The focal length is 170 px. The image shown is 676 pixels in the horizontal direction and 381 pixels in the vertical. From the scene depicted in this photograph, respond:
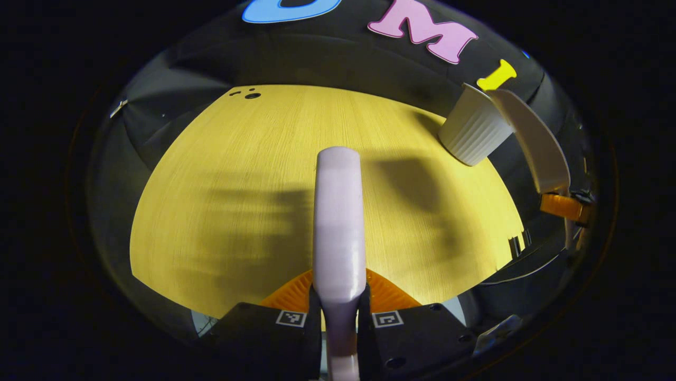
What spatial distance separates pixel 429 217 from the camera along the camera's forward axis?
25.7cm

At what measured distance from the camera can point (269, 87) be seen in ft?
1.432

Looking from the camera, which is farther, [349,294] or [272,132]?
[272,132]

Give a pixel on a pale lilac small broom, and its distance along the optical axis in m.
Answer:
(338, 212), 0.114 m

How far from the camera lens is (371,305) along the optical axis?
77 millimetres

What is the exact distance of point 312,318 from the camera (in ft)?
0.210

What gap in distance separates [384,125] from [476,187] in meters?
0.316

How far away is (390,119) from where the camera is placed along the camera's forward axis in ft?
1.405

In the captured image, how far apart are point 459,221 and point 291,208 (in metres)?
0.307

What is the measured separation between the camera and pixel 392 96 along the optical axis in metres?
0.517

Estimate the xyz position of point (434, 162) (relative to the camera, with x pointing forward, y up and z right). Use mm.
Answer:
(354, 85, 231)

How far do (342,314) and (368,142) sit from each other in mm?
339

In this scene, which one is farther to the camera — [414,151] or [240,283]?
[414,151]

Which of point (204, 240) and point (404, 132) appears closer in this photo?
point (204, 240)

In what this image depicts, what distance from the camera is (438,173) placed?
1.091 feet

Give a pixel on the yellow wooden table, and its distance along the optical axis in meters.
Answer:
[237, 174], 0.234 meters

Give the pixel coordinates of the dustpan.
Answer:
(533, 140)

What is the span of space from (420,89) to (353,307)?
0.701 meters

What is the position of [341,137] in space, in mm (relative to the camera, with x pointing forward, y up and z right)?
(332, 133, 8)

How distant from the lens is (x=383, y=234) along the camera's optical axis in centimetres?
22.6

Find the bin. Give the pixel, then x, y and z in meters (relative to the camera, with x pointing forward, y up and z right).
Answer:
(471, 135), at (0.313, 0.172, 0.346)
